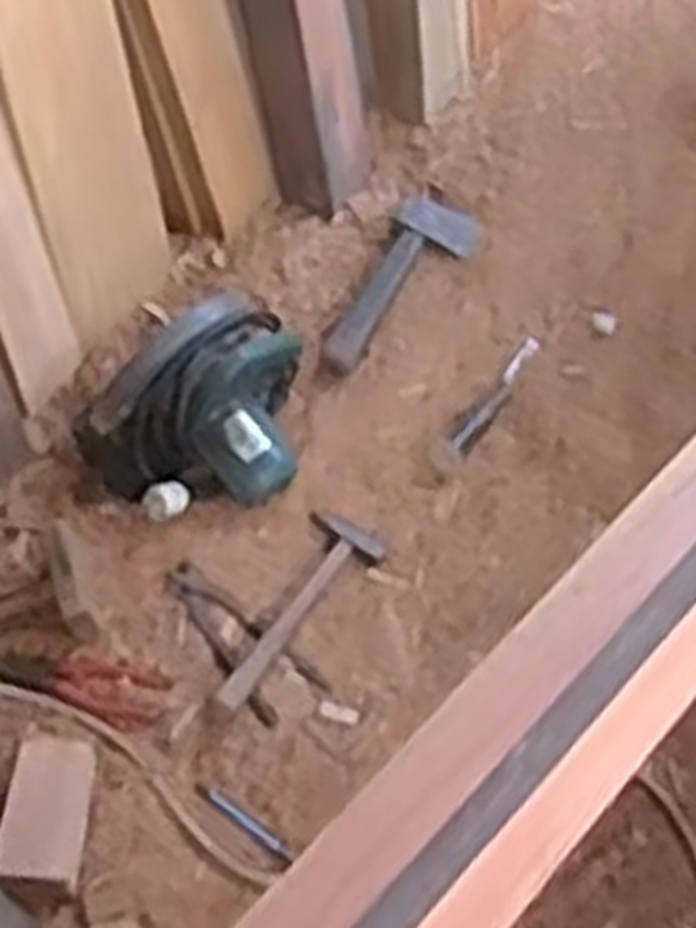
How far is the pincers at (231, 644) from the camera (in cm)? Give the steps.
Edges: (168, 574), (279, 723)
Real size ≈ 19.8 cm
Apparent size = √((279 − 168)² + (723 − 574)²) = 186 px
Focal length ≈ 1510 px
Depth = focal length × real size ÷ apparent size = 1510 × 19.8 ÷ 186 = 160.7 cm
